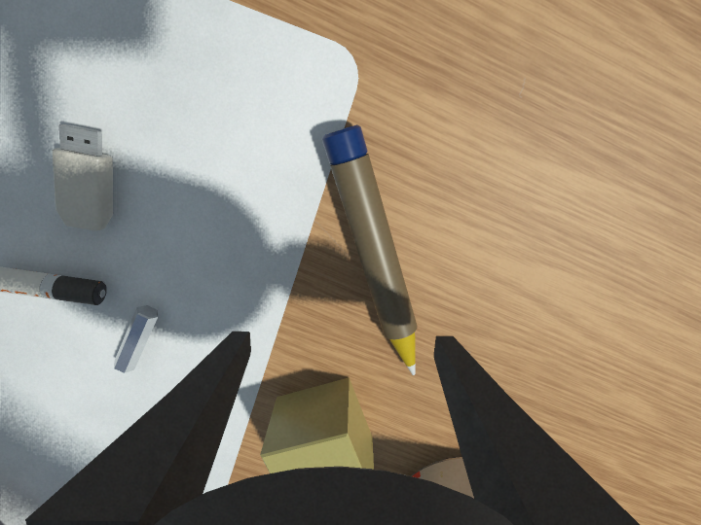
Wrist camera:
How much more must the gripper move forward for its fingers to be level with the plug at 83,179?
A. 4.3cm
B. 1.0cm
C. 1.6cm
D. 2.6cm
D.
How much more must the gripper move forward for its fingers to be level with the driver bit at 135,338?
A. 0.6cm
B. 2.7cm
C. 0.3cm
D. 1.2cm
B.
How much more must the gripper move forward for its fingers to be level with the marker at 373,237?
1.9cm
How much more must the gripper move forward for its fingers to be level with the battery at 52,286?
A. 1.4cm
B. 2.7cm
B.
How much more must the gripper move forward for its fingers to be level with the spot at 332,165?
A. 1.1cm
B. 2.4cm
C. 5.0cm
B.
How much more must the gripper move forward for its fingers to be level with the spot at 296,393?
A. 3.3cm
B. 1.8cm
A.
